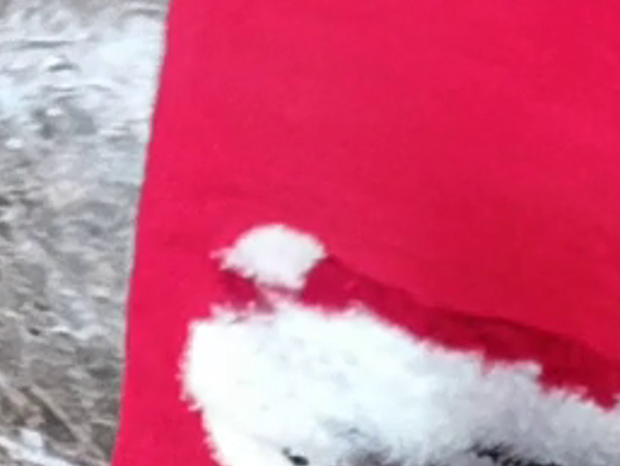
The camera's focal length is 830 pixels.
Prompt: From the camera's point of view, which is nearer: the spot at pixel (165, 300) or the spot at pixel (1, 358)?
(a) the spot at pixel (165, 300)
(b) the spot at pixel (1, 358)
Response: a

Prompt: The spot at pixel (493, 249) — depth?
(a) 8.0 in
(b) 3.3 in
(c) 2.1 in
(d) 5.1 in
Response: b

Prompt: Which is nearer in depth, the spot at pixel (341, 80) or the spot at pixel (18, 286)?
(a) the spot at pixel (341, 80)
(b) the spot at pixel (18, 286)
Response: a

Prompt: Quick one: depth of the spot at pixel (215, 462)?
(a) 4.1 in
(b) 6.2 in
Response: a

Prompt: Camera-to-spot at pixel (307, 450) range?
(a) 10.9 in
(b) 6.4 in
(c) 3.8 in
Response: c

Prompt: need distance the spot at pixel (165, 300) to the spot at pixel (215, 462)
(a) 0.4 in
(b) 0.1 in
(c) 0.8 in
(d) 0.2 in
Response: c

